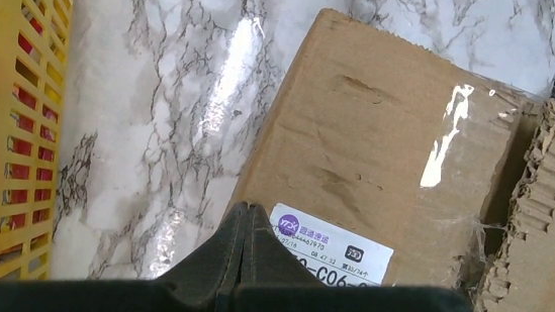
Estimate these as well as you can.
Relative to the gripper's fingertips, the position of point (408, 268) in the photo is lower.
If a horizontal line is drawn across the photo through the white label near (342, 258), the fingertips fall above it.
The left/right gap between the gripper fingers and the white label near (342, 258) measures 36 mm right.
